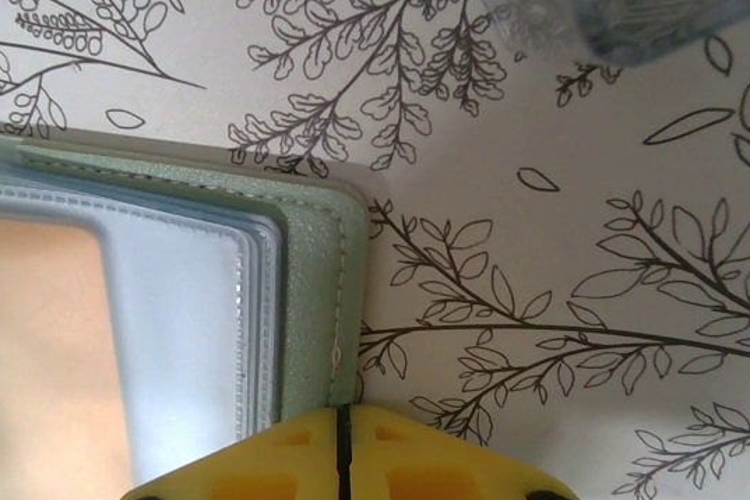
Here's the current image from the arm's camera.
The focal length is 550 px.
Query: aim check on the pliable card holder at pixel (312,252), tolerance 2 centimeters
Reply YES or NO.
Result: NO
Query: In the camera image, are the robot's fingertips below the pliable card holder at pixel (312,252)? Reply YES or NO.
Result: YES
